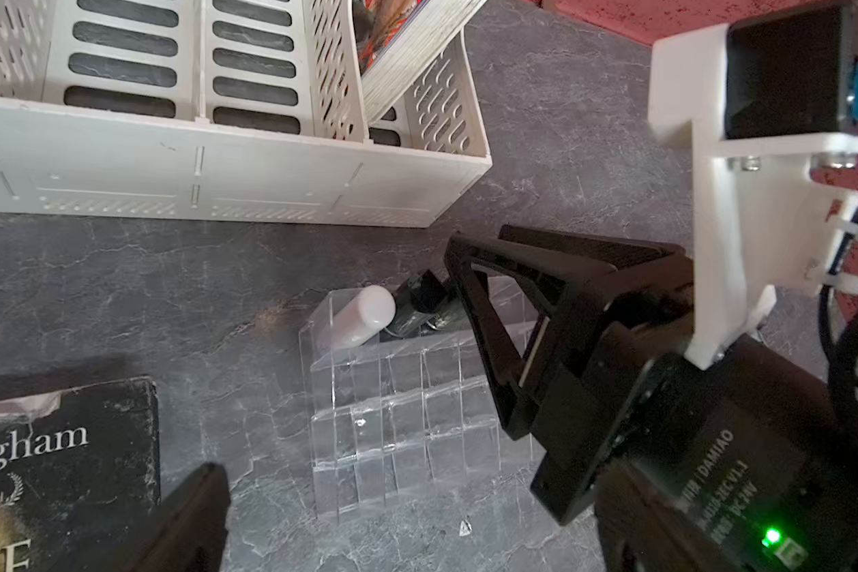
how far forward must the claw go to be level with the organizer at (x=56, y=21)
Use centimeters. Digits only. 24.1
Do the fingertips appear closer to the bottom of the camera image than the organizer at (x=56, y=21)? yes
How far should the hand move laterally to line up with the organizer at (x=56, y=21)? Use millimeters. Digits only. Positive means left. 217
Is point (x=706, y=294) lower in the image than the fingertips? no
